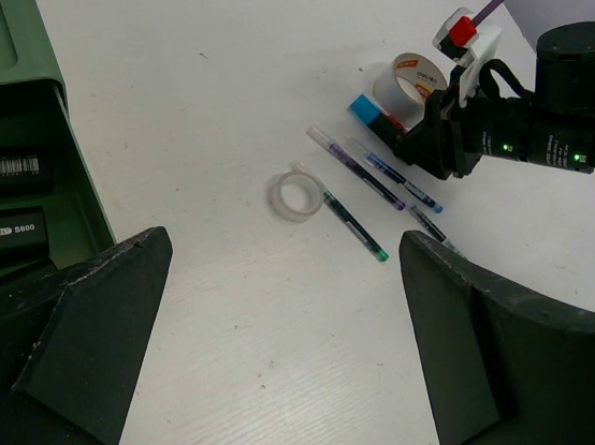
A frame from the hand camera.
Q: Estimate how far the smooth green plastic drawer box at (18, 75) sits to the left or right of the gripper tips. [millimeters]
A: 104 mm to the left
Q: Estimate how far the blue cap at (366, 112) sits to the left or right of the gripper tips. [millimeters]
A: 86 mm to the right
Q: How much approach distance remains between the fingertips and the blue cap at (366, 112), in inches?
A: 12.4 in
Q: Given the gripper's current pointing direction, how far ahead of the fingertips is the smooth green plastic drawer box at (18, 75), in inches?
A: 2.2 in
